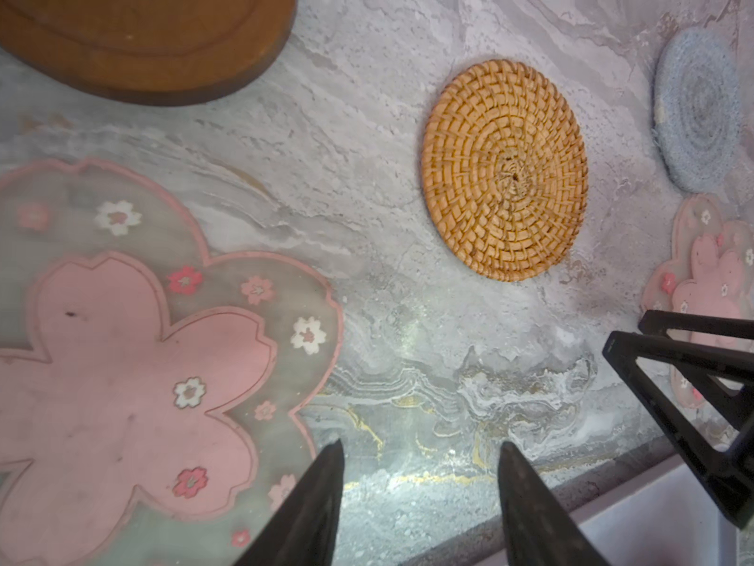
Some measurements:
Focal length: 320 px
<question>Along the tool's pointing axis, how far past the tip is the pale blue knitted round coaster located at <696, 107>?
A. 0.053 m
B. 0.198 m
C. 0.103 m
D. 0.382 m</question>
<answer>B. 0.198 m</answer>
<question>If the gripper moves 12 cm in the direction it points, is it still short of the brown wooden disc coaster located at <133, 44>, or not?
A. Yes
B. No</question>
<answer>B. No</answer>
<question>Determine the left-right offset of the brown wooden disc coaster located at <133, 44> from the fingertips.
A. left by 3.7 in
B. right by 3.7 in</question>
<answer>A. left by 3.7 in</answer>
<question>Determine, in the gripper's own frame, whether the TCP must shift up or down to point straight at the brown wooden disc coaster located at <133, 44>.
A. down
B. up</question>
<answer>B. up</answer>
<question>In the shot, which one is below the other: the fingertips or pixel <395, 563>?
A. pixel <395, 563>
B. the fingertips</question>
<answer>A. pixel <395, 563></answer>
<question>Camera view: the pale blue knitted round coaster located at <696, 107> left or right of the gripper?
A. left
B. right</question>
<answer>B. right</answer>
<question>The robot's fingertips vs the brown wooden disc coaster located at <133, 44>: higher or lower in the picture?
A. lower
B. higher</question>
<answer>A. lower</answer>
